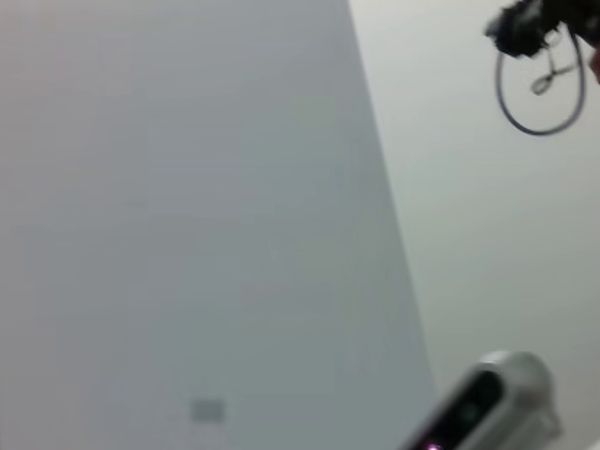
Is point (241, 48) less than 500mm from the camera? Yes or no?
No.
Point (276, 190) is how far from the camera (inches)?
~32.4in.
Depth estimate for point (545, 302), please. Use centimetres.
~186.3cm.
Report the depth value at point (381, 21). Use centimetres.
~199.0cm.
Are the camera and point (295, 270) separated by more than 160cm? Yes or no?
No.
